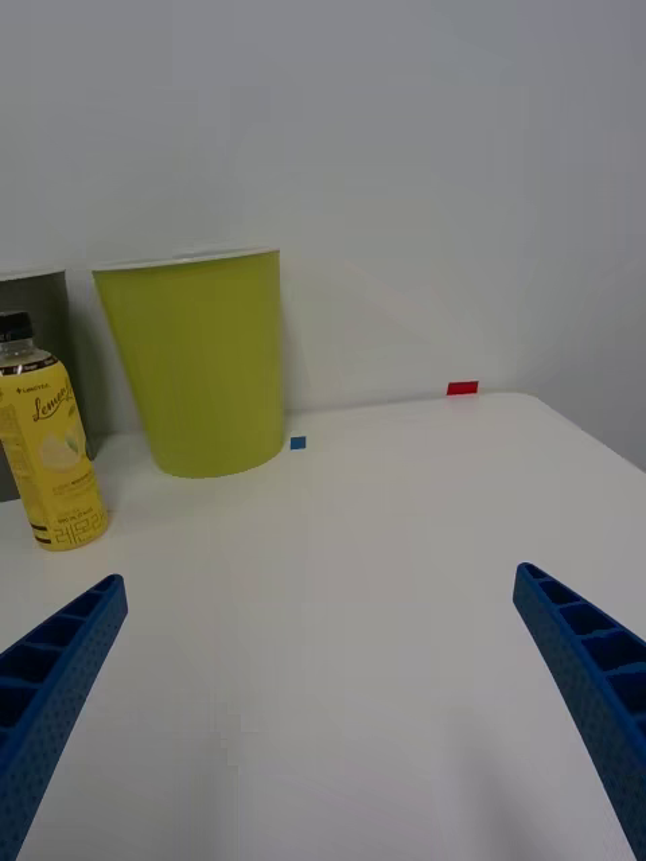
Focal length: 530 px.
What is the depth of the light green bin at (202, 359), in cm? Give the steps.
Physical size ≈ 23.0 cm
Edge pixels: (184, 257), (210, 474)
Apparent size = sqrt((210 - 184)^2 + (474 - 257)^2) = 219 px
Depth = focal length * physical size / apparent size = 530 * 23.0 / 219 = 55.7 cm
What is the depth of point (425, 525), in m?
0.458
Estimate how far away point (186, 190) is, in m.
0.614
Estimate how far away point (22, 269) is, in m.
0.638
